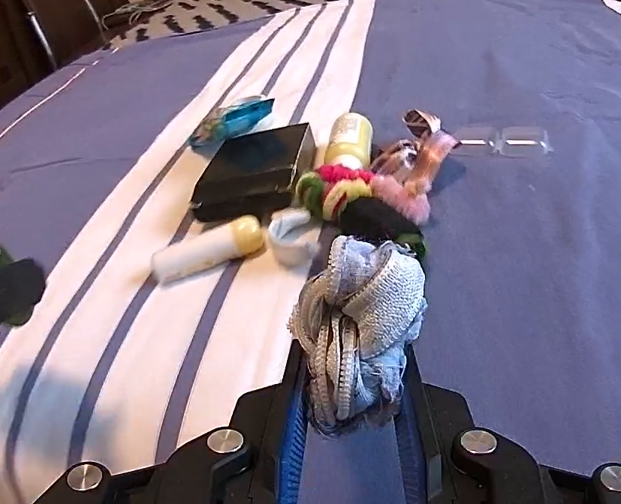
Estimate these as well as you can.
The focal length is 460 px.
Q1. Is the spot at pixel (471, 503) at a shallower depth than the spot at pixel (318, 82)?
A1. yes

Q2. Tell me how far into the scene the spot at pixel (41, 11) sits, measured from the camera. (in cm) Roughly is fine.
A2. 134cm

Q3. Tell me the distance between the camera and the spot at pixel (486, 15). (in cm) Roughly is fine.
A3. 60cm

Q4. How far are the spot at pixel (486, 15) and the spot at pixel (207, 176) from each other? (in cm) Roughly is fine.
A4. 54cm

Q5. Tell me the distance between the camera and the spot at pixel (377, 262). (in cm) Roughly is fine.
A5. 11cm

